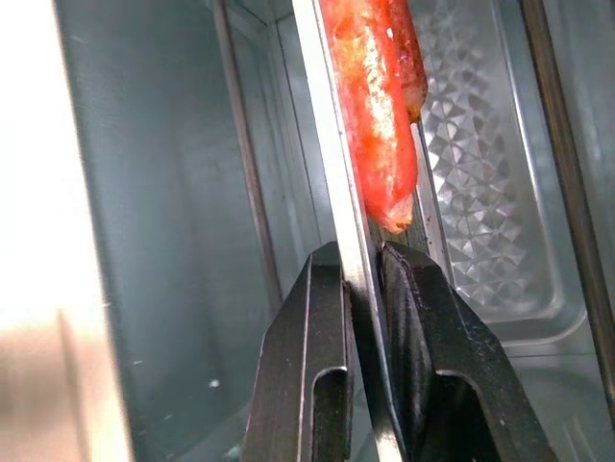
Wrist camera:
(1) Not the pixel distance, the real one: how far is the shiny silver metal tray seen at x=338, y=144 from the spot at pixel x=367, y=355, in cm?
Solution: Just about 4.6 centimetres.
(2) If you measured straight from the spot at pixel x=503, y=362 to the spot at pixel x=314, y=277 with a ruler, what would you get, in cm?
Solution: It's about 3.6 centimetres.
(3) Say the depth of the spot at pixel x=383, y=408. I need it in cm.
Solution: Depth: 7.4 centimetres.
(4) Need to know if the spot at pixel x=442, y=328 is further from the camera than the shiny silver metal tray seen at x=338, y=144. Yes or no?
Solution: No
